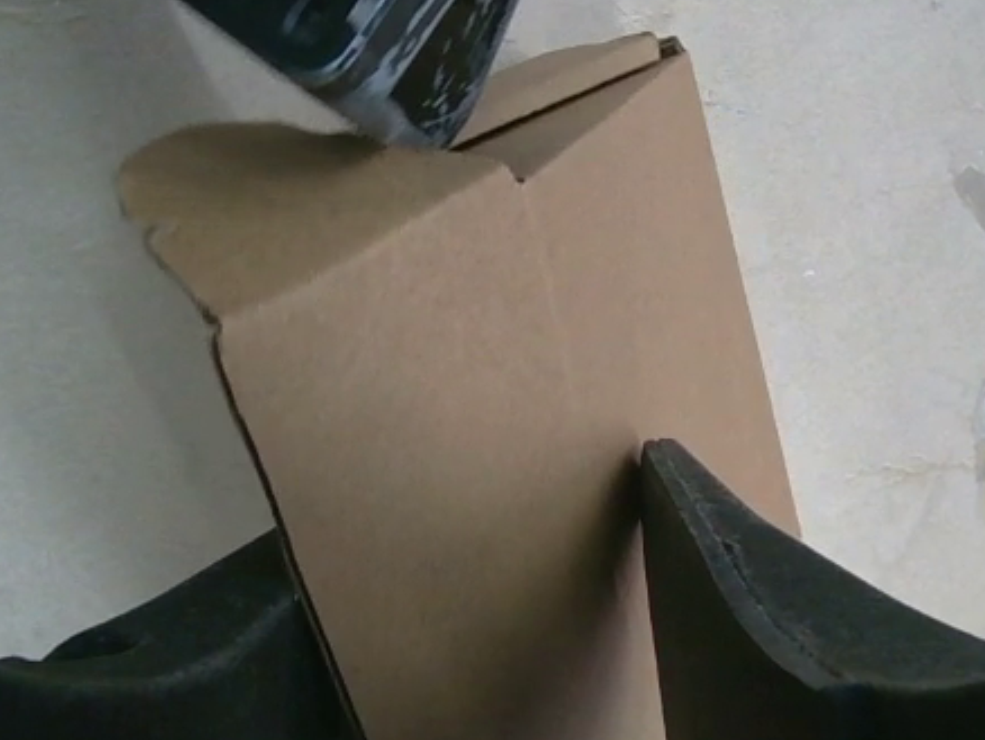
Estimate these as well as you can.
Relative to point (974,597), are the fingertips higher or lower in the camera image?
higher

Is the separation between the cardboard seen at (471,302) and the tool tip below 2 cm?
no

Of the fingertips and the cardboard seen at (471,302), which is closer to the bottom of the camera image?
the fingertips

